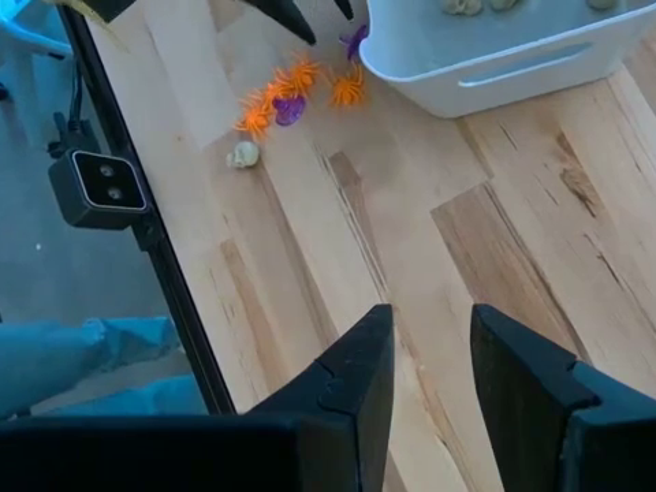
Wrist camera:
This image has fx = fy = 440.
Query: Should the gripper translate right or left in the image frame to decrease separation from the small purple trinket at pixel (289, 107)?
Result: Left
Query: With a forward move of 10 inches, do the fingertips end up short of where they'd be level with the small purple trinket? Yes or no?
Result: No
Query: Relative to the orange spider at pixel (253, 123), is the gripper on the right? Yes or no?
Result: Yes
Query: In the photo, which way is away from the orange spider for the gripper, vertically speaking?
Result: Down
